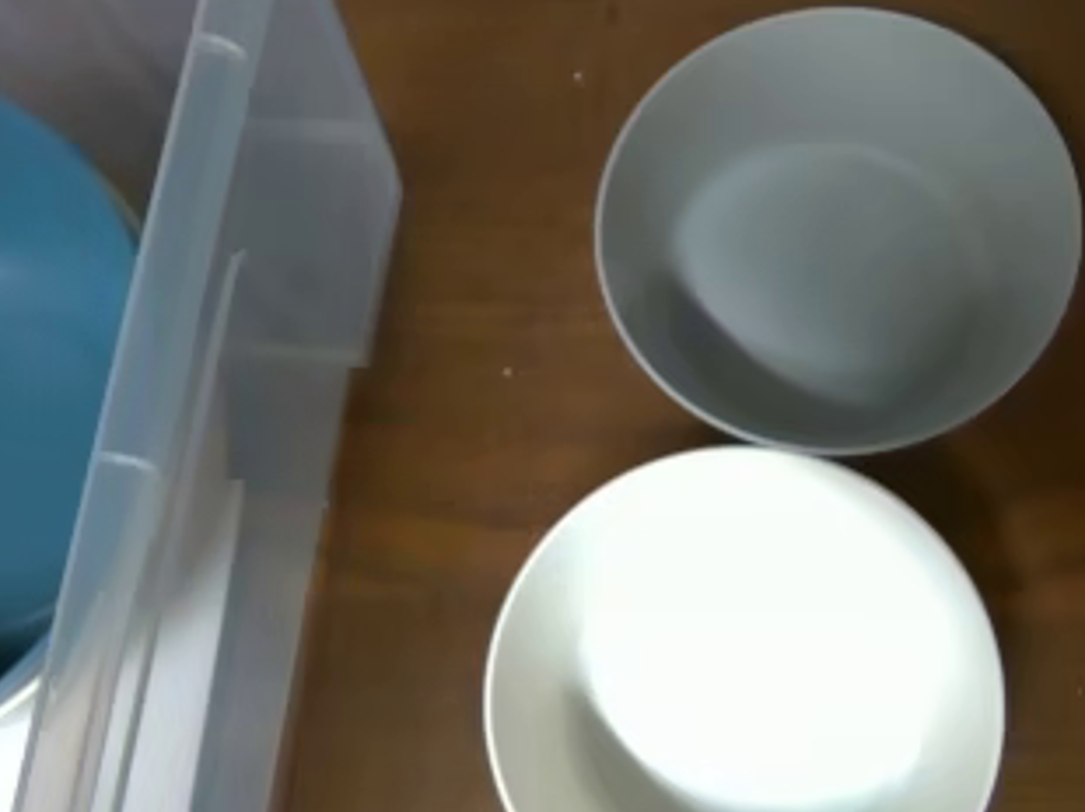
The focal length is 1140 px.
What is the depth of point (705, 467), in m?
0.27
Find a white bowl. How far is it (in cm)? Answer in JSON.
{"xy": [747, 684], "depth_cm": 30.4}
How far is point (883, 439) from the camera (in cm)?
28.4
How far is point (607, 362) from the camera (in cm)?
32.9
